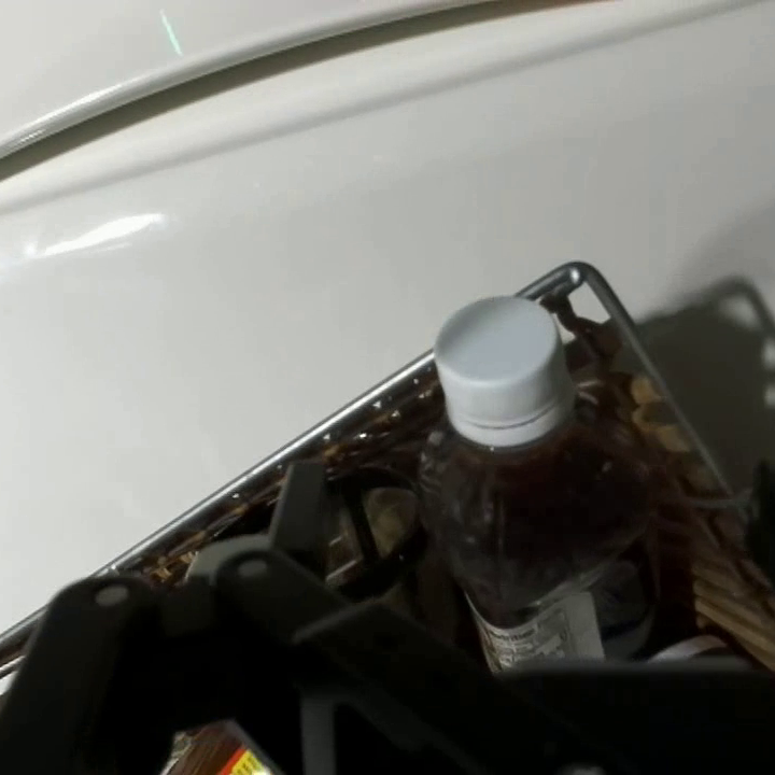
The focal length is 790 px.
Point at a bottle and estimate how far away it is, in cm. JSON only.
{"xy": [536, 475], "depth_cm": 18.9}
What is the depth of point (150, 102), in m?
0.311
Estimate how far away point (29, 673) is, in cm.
9.2
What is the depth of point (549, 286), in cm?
21.7
